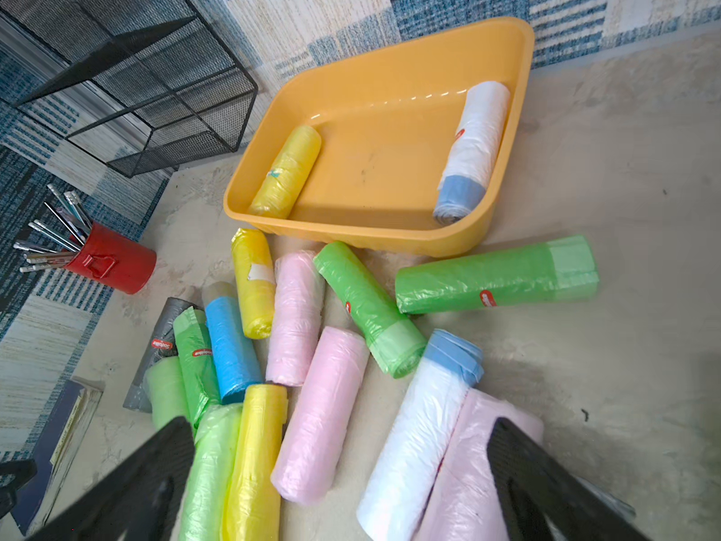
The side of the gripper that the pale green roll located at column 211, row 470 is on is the left.
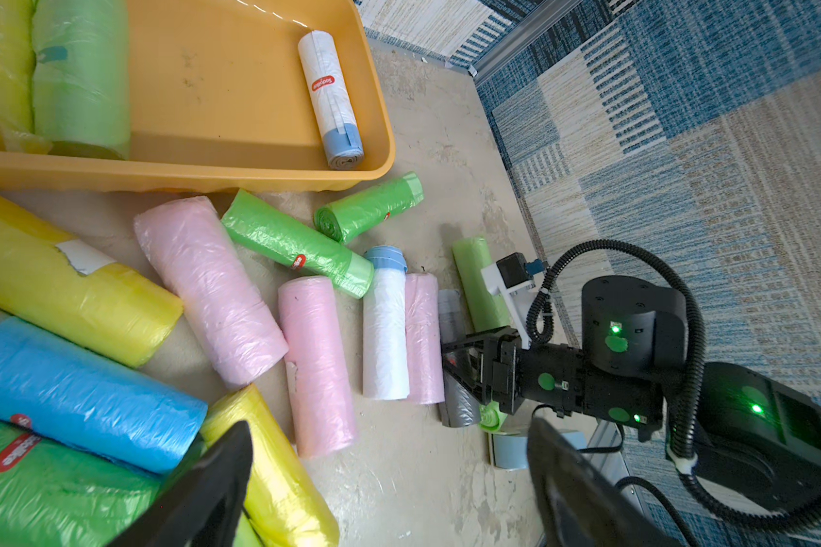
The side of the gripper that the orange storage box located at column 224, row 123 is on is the left.
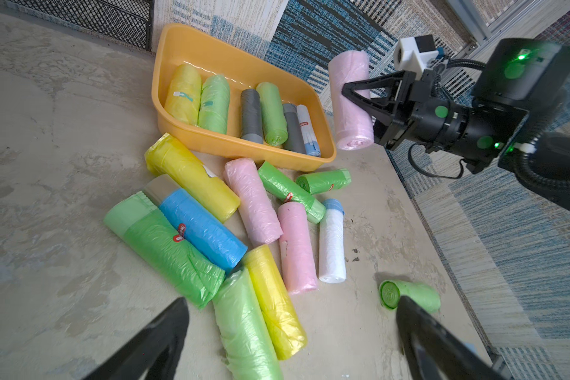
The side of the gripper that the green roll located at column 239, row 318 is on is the left.
